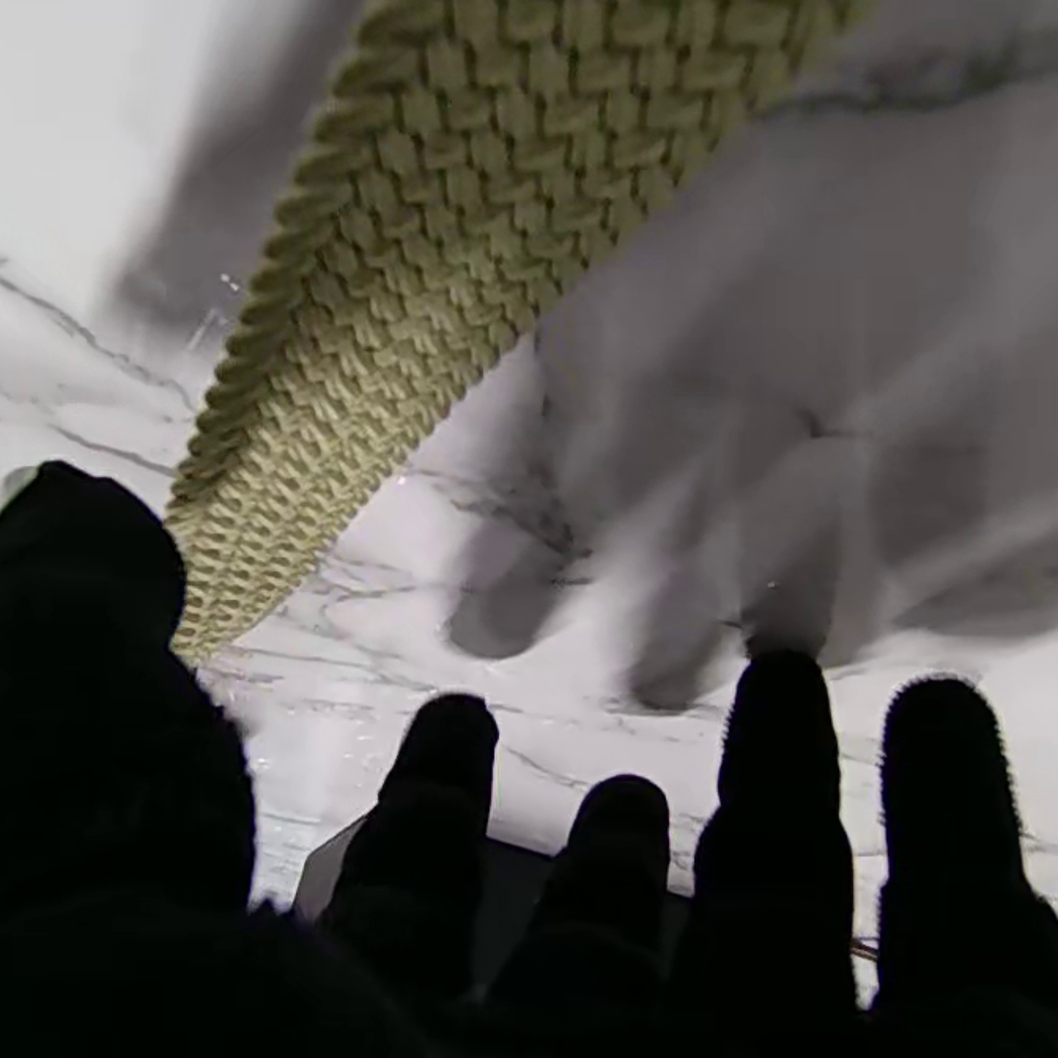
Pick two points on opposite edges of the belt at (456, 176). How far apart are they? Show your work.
Real size ≈ 2.7 cm
Opposite edges: (341, 62), (568, 287)
Size in the image = sqrt((568 - 341)^2 + (287 - 62)^2) = 320 px
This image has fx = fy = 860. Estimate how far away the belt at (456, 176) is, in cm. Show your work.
Distance from the camera = focal length * real size / size in the image = 860 * 2.7 / 320 = 7.3 cm
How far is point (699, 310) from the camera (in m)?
0.097
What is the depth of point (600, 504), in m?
0.131
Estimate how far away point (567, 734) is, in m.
0.216
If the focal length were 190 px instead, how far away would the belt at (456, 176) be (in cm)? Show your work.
Distance from the camera = focal length * real size / size in the image = 190 * 2.7 / 320 = 1.6 cm
